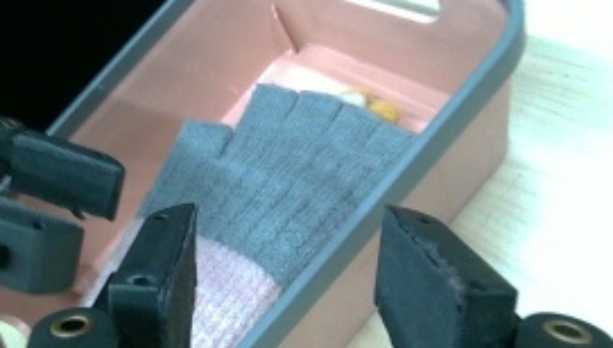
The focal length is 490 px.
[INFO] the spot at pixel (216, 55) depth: 32.2 cm
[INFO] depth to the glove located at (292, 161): 23.5 cm
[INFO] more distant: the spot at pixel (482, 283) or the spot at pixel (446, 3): the spot at pixel (446, 3)
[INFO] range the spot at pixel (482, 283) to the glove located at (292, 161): 16.8 cm
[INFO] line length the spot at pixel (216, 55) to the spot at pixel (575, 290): 23.7 cm
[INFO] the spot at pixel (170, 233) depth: 8.4 cm
